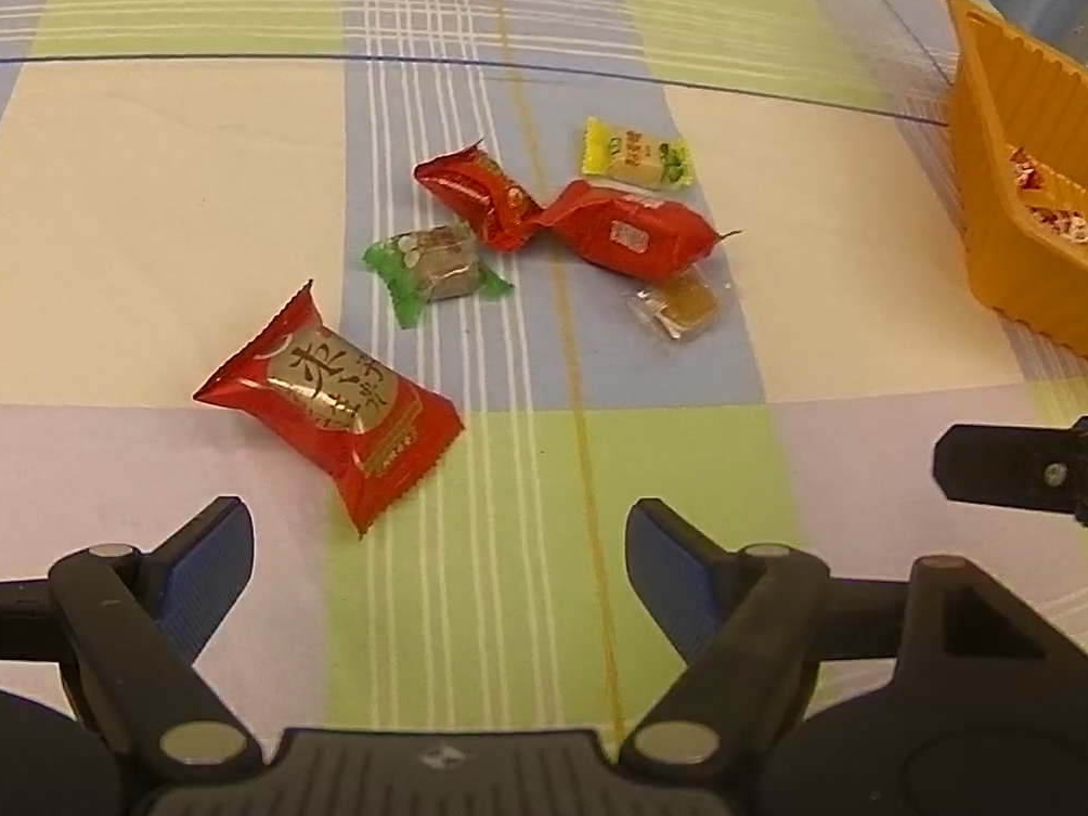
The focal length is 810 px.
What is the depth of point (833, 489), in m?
0.251
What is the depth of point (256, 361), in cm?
21.8
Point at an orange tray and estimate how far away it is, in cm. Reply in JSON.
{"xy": [1005, 151], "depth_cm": 28.1}
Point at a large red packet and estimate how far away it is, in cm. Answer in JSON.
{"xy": [333, 411], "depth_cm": 21.5}
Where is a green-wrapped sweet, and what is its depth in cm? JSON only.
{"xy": [434, 268], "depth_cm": 26.6}
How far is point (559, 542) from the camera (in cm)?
23.0
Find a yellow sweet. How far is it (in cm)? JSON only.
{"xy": [635, 155], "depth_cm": 31.8}
